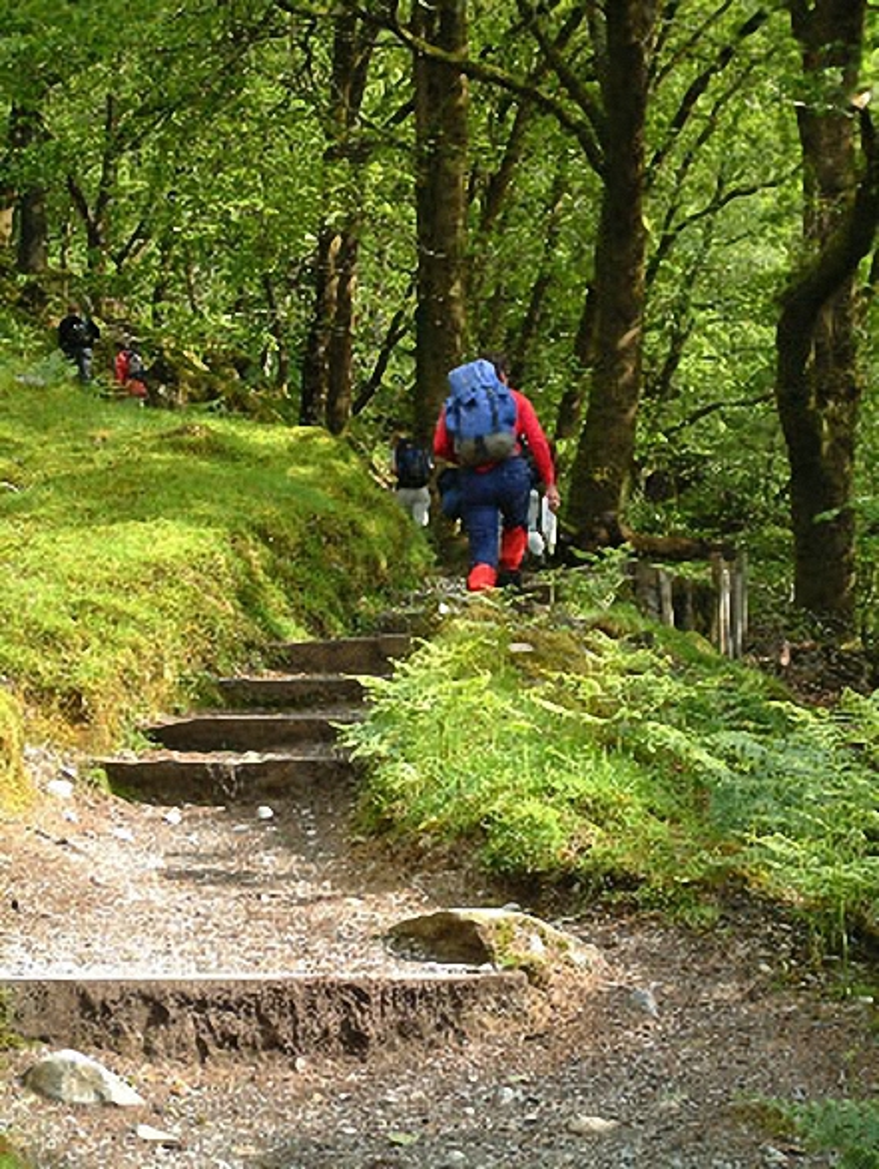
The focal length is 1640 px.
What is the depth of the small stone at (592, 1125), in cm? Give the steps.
Edge pixels: (567, 1125), (618, 1125)
Real size ≈ 13.7 cm
Apparent size = 618 − 567 = 51 px
Depth = focal length × real size ÷ apparent size = 1640 × 13.7 ÷ 51 = 440.5 cm
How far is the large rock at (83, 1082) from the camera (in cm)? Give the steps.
Edge pixels: (23, 1075), (144, 1102)
Real size ≈ 32.4 cm
Apparent size = √((144 − 23)² + (1102 − 1075)²) = 124 px
Depth = focal length × real size ÷ apparent size = 1640 × 32.4 ÷ 124 = 428.5 cm
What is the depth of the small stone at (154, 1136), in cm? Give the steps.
Edge pixels: (134, 1129), (180, 1144)
Real size ≈ 12.1 cm
Apparent size = √((180 − 134)² + (1144 − 1129)²) = 48 px
Depth = focal length × real size ÷ apparent size = 1640 × 12.1 ÷ 48 = 413.4 cm
